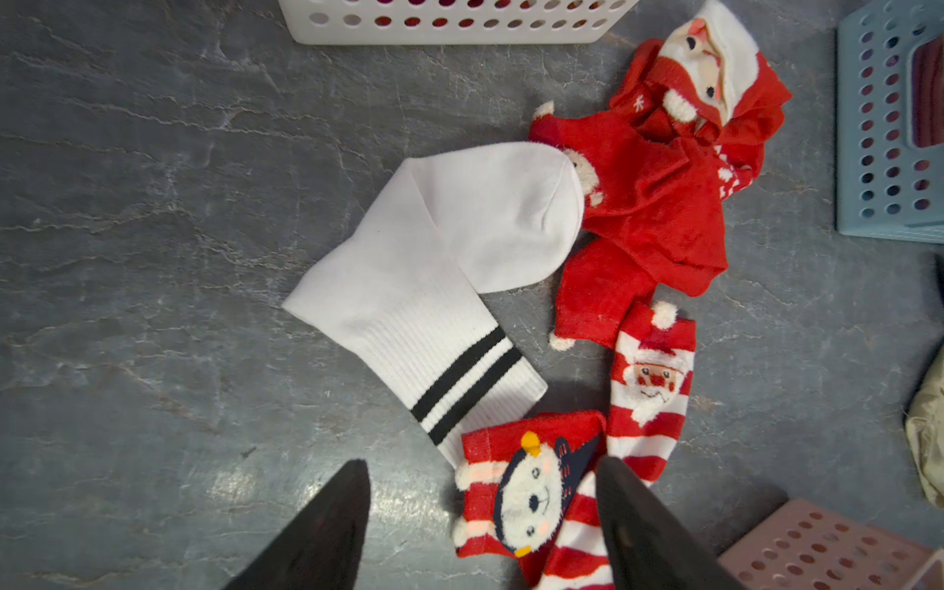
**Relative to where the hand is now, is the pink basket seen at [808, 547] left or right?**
right

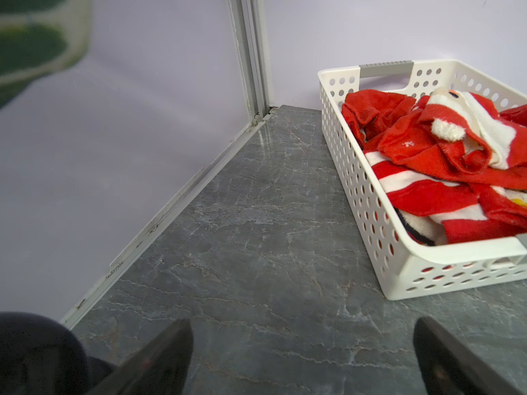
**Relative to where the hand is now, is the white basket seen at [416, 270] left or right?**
right

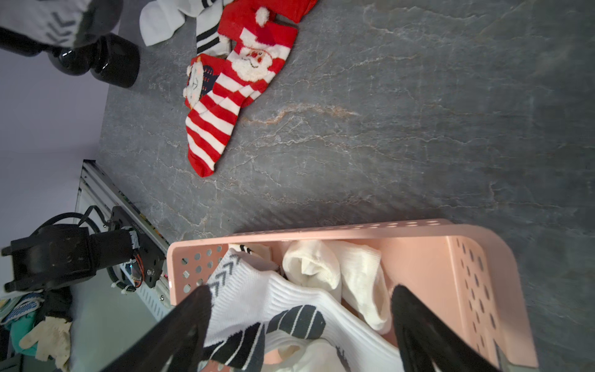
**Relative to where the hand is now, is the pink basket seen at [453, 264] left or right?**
right

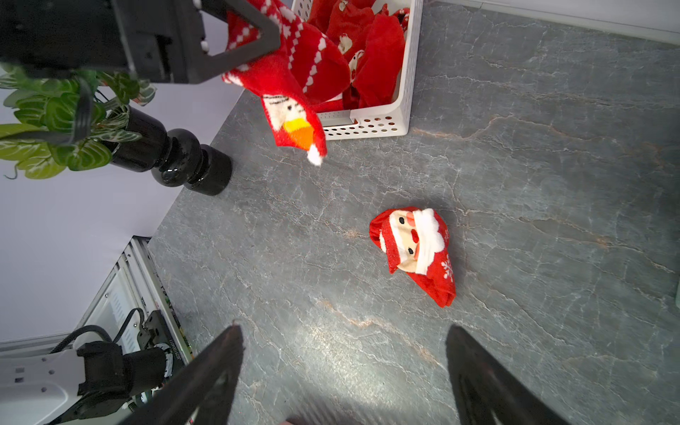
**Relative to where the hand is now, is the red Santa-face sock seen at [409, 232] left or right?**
right

